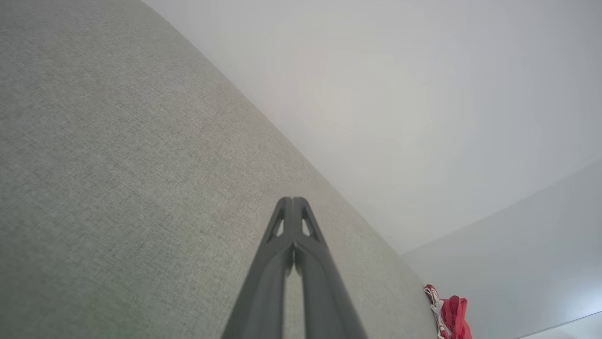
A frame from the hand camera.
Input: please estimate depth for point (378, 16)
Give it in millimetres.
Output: around 479mm
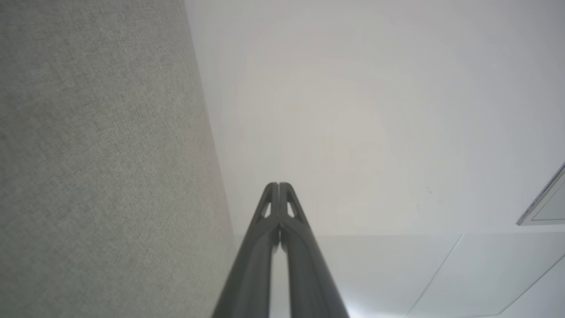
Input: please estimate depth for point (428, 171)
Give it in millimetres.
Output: around 568mm
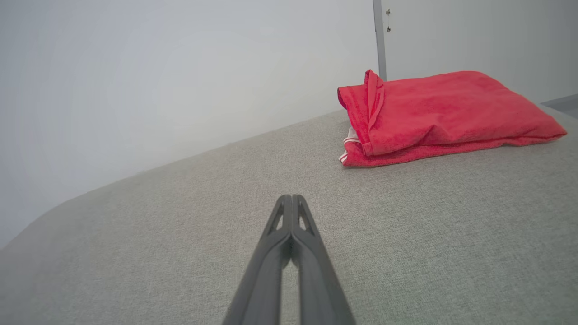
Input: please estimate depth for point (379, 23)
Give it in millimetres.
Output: around 537mm
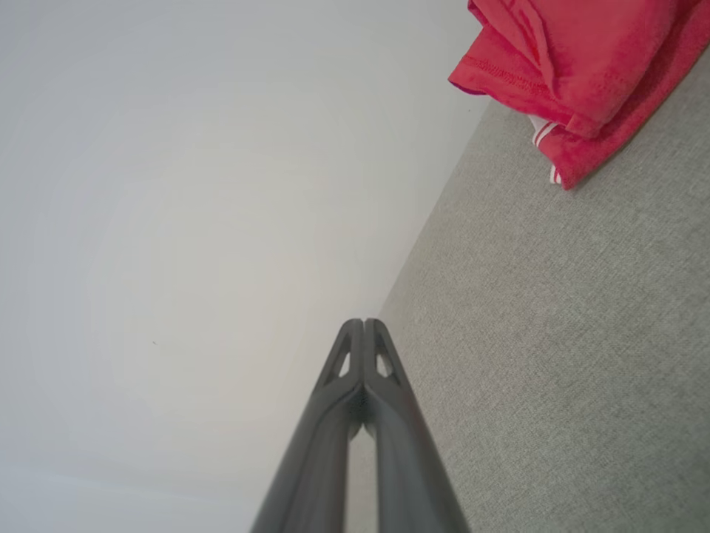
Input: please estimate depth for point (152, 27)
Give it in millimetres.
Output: around 435mm
